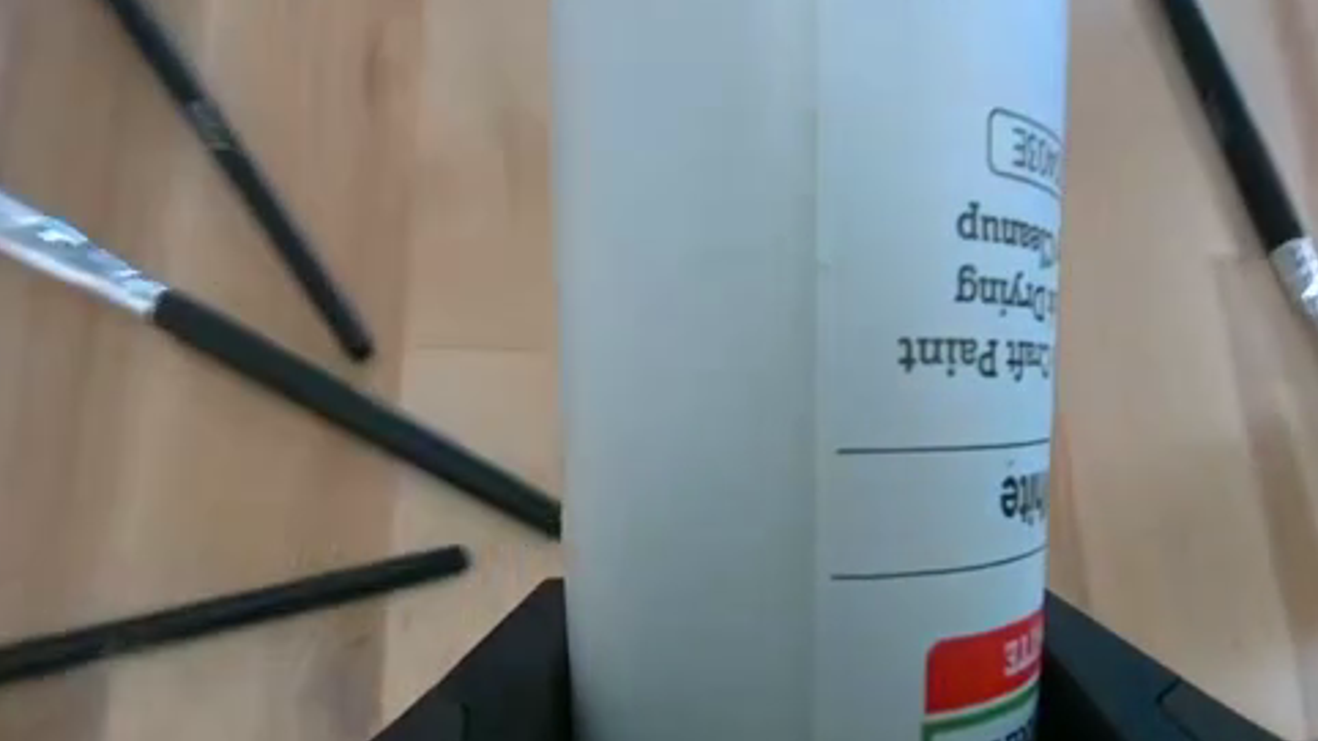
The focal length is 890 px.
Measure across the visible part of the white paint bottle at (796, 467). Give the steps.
Actual span ~ 4.1 cm
Endpoints: (567, 467), (1048, 467)
Span in pixels = 1048 - 567 = 481 px
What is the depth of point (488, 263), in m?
0.174
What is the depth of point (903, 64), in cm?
6.4
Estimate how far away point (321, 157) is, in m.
0.175
